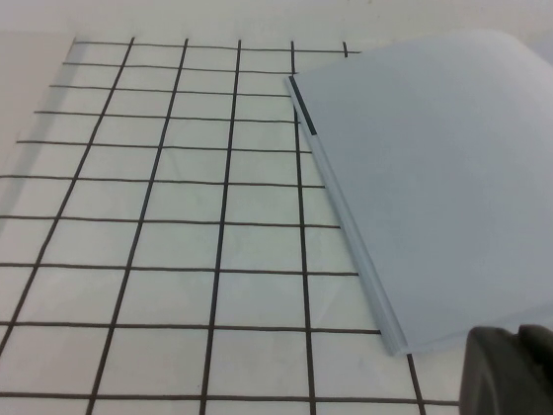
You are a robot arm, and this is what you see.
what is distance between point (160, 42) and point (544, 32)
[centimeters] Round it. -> 39 centimeters
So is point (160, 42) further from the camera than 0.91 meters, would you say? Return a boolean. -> false
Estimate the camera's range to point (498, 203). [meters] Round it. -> 0.39 meters
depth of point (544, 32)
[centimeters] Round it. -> 61 centimeters
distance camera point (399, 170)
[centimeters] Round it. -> 43 centimeters
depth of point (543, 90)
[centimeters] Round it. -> 48 centimeters
